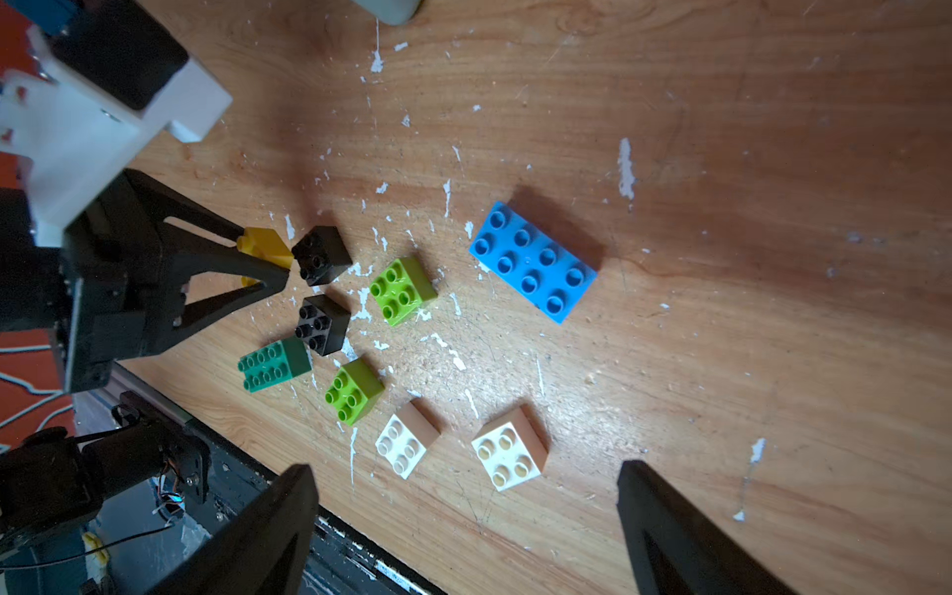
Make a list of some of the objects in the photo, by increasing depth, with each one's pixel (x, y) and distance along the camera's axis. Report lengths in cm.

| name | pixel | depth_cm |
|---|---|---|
| blue toy brick | [544, 272] | 17.3 |
| white toy brick | [508, 447] | 19.2 |
| lime green toy brick | [404, 286] | 21.4 |
| white toy brick | [407, 436] | 22.7 |
| black toy brick | [322, 255] | 24.4 |
| lime green toy brick | [355, 388] | 24.5 |
| black toy brick | [323, 323] | 24.6 |
| lime green toy brick | [280, 361] | 28.0 |

